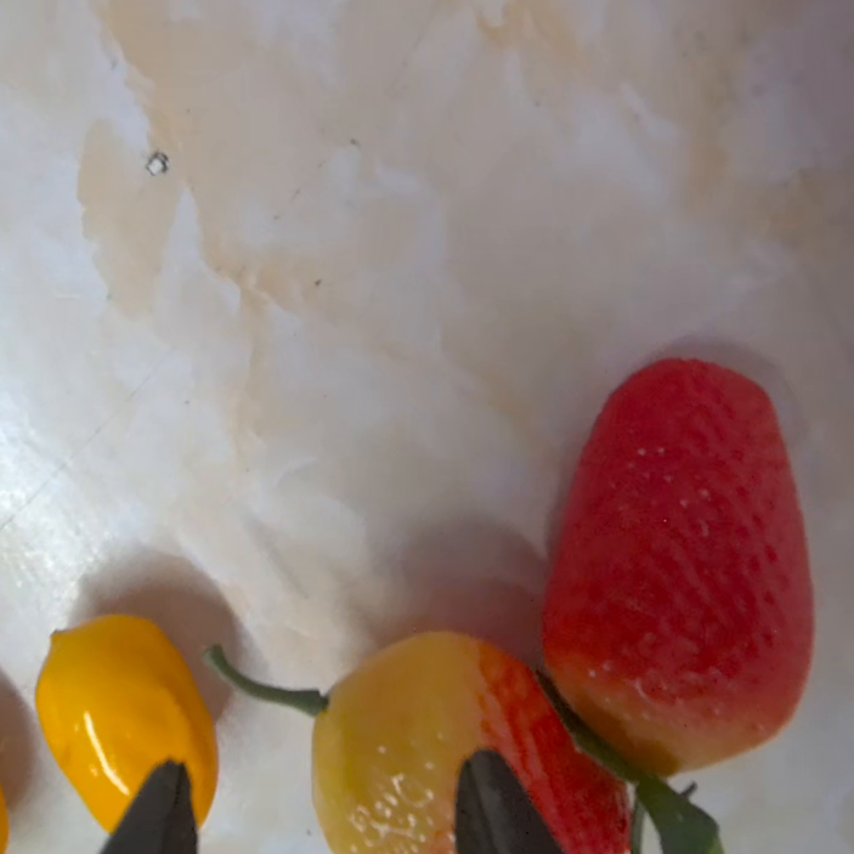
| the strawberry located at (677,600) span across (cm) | 3.8 |
